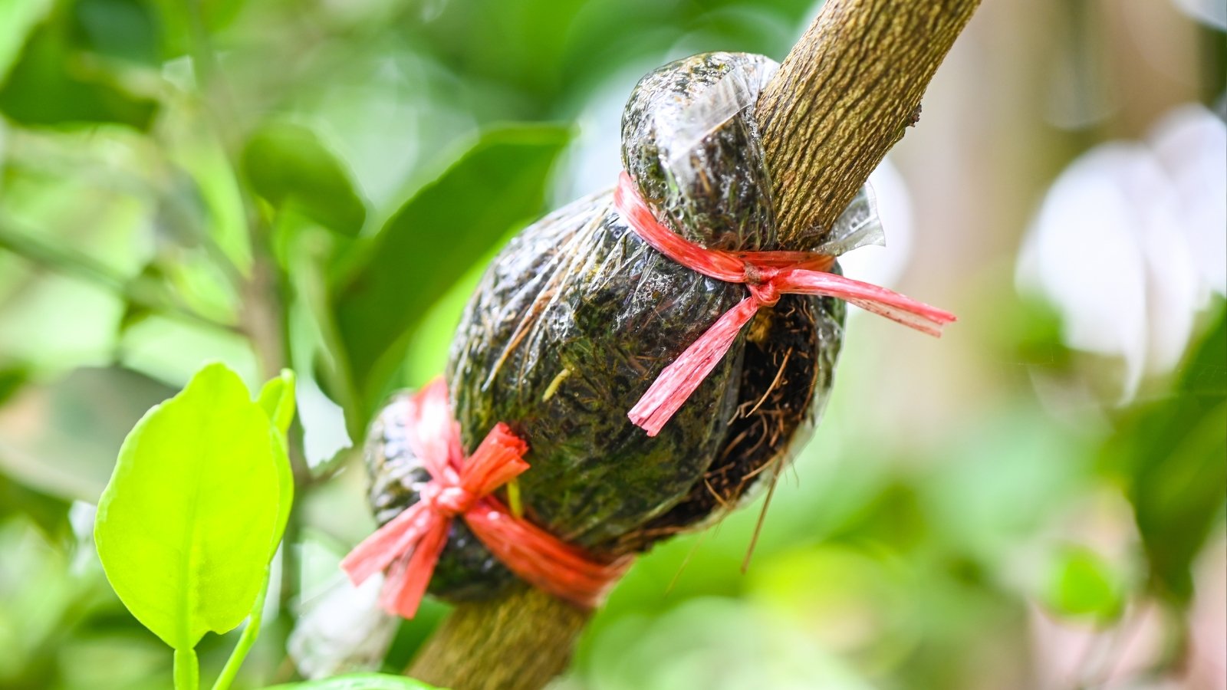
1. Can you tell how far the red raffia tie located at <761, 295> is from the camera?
The range from the camera to the red raffia tie located at <761, 295> is 0.18 metres.
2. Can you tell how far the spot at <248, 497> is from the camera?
The range from the camera to the spot at <248, 497> is 0.17 metres.
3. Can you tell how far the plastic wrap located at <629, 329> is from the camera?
The range from the camera to the plastic wrap located at <629, 329> is 0.19 metres.
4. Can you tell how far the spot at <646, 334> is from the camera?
The range from the camera to the spot at <646, 334> is 0.19 metres.
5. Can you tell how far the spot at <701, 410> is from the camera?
The range from the camera to the spot at <701, 410> is 0.19 metres.
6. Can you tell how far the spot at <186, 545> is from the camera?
The range from the camera to the spot at <186, 545> is 0.17 metres.
